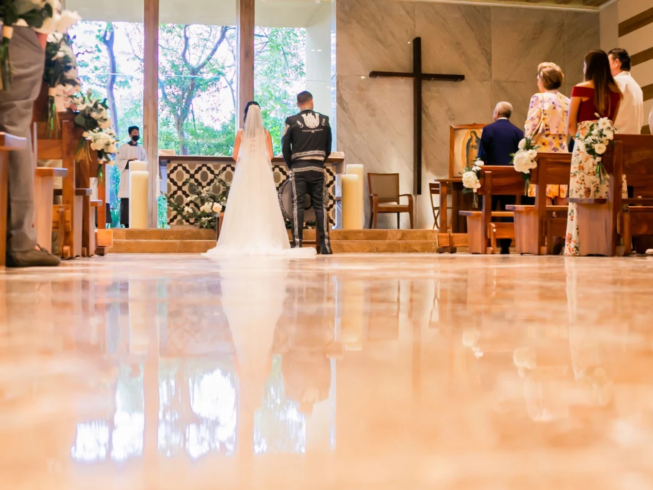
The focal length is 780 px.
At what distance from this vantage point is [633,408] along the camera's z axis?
1.76 feet

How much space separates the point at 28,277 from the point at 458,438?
203 centimetres

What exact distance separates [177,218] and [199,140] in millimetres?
2676

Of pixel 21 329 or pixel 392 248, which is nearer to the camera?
pixel 21 329

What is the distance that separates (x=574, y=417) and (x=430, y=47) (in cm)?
1248

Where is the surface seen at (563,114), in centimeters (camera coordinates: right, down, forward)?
(200, -111, 683)

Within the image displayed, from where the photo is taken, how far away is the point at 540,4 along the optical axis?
42.2 feet

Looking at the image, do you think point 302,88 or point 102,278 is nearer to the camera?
point 102,278

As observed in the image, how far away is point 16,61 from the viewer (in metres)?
2.93

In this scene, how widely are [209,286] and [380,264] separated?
203 cm

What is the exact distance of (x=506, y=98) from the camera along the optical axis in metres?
12.8

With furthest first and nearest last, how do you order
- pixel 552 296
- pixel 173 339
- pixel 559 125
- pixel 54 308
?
1. pixel 559 125
2. pixel 552 296
3. pixel 54 308
4. pixel 173 339

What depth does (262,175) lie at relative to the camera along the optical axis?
7590 mm

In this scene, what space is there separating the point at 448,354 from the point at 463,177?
23.3 feet

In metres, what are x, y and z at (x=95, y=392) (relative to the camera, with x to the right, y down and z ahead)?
(-0.17, 0.11, 0.56)

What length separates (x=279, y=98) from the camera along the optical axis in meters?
12.5

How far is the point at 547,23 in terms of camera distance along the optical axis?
42.7 feet

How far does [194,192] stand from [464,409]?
982cm

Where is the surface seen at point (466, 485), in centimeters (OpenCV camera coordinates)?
(6, 11, 36)

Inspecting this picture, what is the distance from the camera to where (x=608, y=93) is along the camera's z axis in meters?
5.71

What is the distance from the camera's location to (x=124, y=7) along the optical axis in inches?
468

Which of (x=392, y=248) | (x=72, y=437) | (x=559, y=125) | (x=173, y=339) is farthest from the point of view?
(x=392, y=248)

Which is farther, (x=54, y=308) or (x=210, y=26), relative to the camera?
(x=210, y=26)
